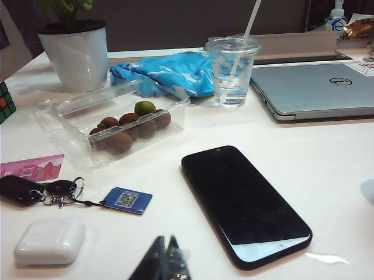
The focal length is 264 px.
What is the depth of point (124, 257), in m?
0.24
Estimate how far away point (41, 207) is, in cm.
29.7
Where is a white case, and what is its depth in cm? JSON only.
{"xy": [50, 240], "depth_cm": 23.7}
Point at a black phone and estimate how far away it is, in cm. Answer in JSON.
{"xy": [242, 201], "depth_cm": 28.3}
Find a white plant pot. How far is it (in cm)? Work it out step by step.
Position in the image: (77, 55)
Edges: (71, 23), (75, 91)
Apparent size = sqrt((75 - 71)**2 + (91 - 23)**2) = 68 px
Real size ~ 13.2 cm
Depth = focal length * real size / apparent size = 264 * 13.2 / 68 = 51.2 cm
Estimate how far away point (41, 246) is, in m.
0.23
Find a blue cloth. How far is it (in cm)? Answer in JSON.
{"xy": [168, 73], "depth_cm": 54.0}
